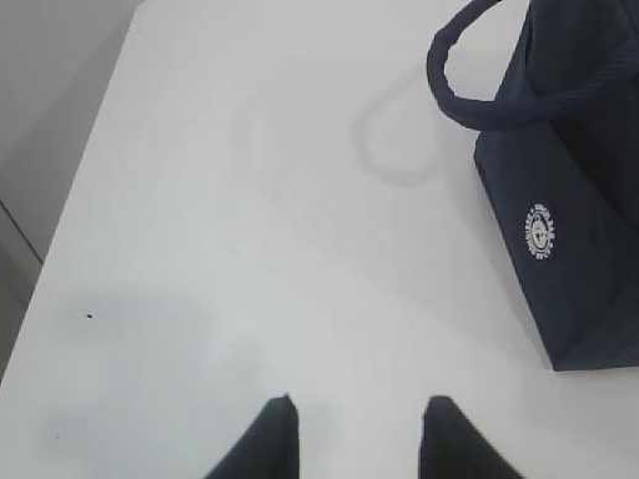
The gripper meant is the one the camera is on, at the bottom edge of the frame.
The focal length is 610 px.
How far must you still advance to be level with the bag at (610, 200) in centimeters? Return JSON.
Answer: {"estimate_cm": 19.1}
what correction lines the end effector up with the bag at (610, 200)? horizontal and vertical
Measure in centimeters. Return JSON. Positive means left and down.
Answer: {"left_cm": -12.2, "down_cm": -0.5}
